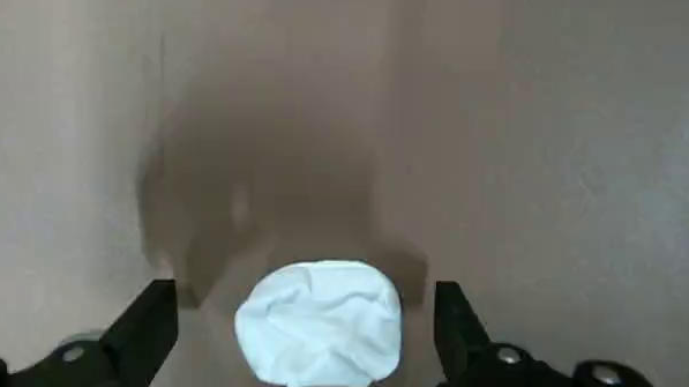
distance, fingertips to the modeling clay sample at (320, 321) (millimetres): 22
